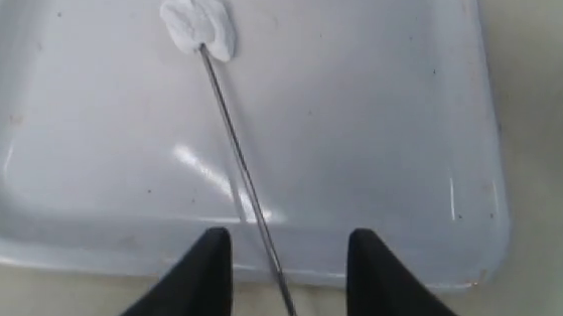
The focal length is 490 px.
Prompt: From the wrist cam's point of view, where is the white tray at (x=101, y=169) relative to the gripper's aim, horizontally and vertically? (Unit: cm) Tell me briefly.
Response: About 6.2 centimeters to the left and 0.4 centimeters up.

Prompt: Could you tell me how far to the left or right the thin metal skewer is from the fingers? (Unit: cm) Tell me briefly.
Response: Maybe 0.6 centimeters to the left.

Prompt: How much approach distance remains between the fingertips and the white tray? (Unit: cm) Tell me briefly.
Response: 4.6 centimeters or so.

